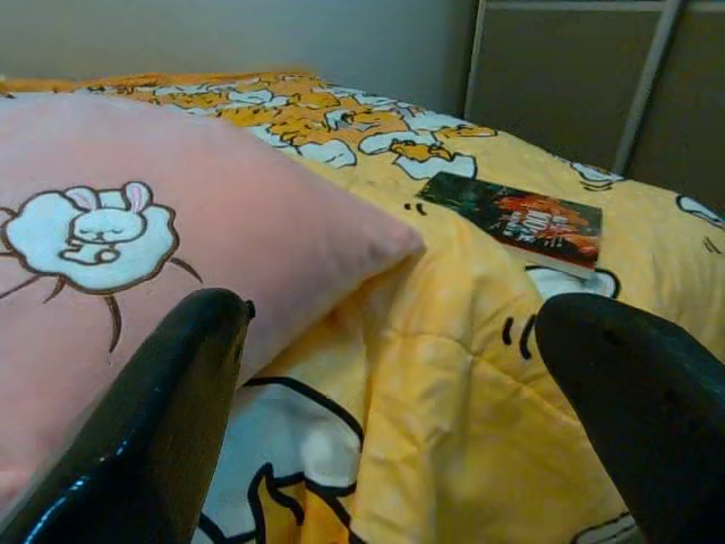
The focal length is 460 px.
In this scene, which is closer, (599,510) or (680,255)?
(599,510)

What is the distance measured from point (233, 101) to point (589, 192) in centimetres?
77.1

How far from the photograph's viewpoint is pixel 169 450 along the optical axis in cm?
6.2

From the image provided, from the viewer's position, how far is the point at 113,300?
8.01 inches

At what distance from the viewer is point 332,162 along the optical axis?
2.236 ft

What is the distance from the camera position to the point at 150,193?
0.828 feet

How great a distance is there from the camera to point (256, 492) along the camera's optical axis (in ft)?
0.880

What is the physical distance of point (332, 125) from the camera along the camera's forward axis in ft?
2.841

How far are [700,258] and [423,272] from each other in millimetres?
376

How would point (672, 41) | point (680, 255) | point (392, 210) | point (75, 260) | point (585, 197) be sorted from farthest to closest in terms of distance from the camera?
point (672, 41) > point (585, 197) > point (680, 255) > point (392, 210) > point (75, 260)

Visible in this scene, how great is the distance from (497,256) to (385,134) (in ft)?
1.698

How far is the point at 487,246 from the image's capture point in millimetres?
347

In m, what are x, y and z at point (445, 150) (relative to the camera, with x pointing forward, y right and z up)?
(0.720, 0.124, 0.186)

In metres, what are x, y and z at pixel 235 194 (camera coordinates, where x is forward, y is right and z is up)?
(0.265, -0.075, 0.043)

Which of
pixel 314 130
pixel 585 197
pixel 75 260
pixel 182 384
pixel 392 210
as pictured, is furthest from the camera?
pixel 314 130

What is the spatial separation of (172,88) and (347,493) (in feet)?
3.684

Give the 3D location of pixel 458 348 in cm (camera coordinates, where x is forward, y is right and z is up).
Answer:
(30.6, 6.1, -5.2)

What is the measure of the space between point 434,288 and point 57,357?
222 millimetres

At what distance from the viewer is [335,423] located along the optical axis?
0.296 m

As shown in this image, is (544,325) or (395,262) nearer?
(544,325)

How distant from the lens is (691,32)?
1.085 meters

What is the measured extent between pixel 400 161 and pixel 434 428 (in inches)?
18.24
